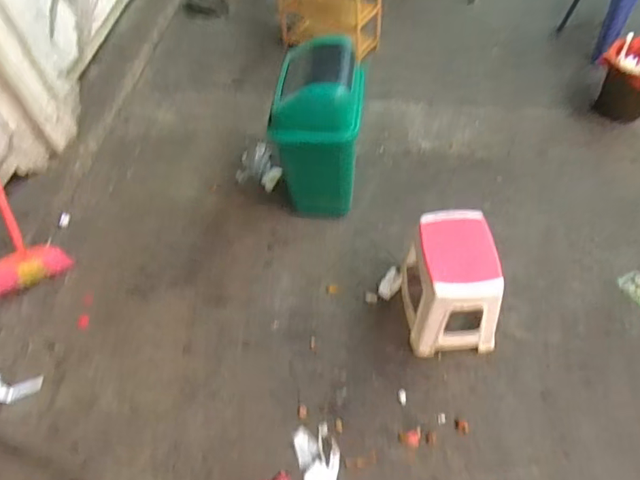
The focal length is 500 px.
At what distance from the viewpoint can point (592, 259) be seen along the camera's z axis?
5.683 feet

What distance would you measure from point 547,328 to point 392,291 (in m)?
0.504

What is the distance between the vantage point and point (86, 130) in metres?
2.124

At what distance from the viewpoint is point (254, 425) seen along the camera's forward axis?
1468mm

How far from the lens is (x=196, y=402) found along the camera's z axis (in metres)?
1.511

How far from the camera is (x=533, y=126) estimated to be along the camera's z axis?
2.216 m

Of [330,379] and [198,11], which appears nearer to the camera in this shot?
[330,379]

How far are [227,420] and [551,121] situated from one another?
1.879 meters

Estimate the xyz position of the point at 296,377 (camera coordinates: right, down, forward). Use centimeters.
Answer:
(-7.4, 42.9, 154.9)

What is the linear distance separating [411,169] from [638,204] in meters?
0.862

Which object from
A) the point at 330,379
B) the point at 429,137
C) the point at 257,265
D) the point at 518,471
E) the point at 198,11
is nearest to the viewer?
the point at 518,471

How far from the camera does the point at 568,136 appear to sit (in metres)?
2.170

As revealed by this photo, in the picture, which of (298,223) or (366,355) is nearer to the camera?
(366,355)

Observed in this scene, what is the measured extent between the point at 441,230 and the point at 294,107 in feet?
1.893

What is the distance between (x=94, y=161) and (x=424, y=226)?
1.421 m

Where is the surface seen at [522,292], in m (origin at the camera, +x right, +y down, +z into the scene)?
(0.670, 0.172, 1.643)

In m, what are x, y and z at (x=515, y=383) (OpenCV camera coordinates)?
(0.588, 0.430, 1.492)

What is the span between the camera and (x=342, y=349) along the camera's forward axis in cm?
158.5

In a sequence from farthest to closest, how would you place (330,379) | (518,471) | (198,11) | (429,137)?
(198,11) > (429,137) > (330,379) > (518,471)

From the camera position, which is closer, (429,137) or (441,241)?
(441,241)

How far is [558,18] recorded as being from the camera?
2506 mm

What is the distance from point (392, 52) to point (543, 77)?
0.799 metres

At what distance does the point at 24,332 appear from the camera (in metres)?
1.738
